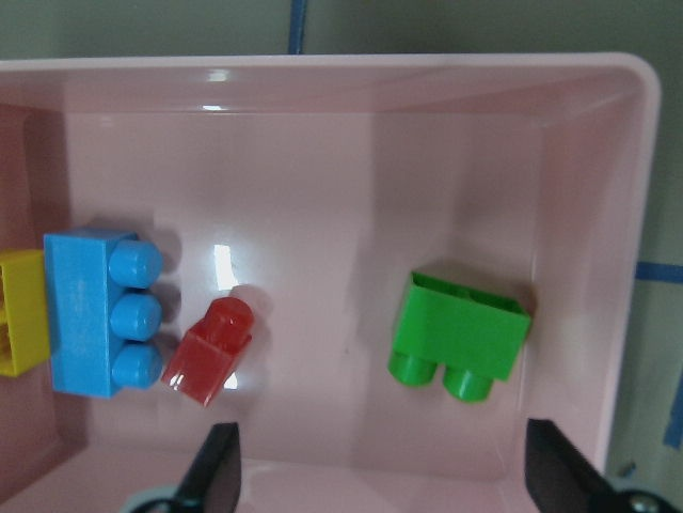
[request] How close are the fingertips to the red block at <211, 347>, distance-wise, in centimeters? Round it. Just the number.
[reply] 15
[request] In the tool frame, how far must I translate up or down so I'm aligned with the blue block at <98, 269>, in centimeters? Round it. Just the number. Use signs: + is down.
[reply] -4
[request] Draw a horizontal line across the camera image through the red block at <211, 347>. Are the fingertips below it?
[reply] yes
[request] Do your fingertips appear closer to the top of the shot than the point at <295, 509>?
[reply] yes
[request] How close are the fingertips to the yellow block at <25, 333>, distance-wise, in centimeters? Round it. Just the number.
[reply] 22
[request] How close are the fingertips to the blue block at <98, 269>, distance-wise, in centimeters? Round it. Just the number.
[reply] 19
